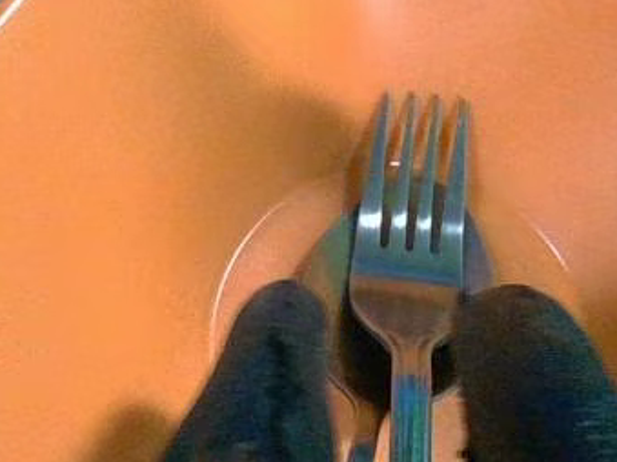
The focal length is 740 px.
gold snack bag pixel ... not in view
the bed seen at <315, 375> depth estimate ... not visible
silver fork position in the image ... <410, 197>
